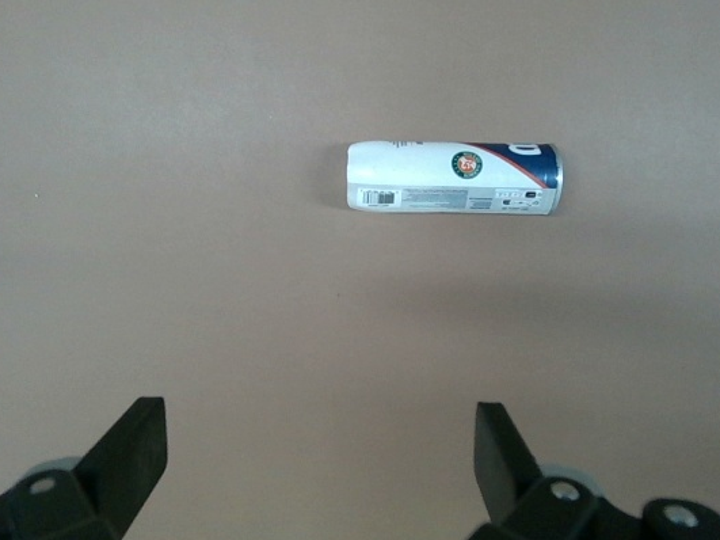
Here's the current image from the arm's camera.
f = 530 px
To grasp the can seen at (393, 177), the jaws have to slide right.
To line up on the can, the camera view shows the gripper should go up.
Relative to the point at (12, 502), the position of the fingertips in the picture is higher.
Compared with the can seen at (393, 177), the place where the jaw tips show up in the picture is lower.
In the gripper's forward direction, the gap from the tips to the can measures 36.1 centimeters.
